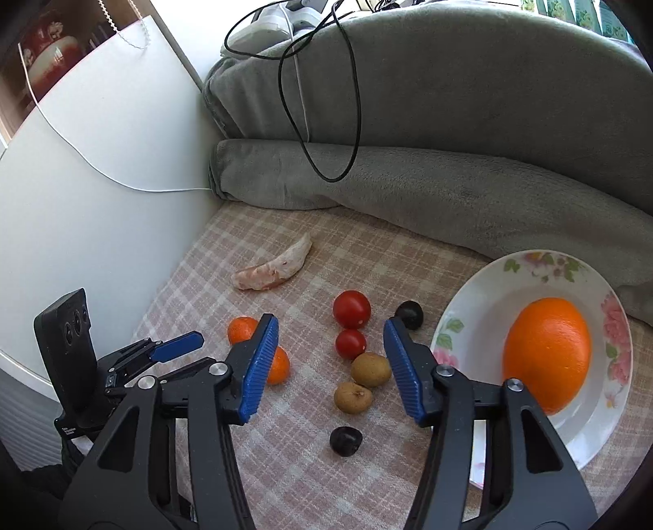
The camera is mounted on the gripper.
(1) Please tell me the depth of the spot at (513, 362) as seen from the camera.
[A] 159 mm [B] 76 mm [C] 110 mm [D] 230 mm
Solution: C
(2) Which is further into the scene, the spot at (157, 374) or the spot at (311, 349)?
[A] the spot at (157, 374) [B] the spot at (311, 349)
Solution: A
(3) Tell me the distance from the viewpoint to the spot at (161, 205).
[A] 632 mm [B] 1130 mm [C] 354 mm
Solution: C
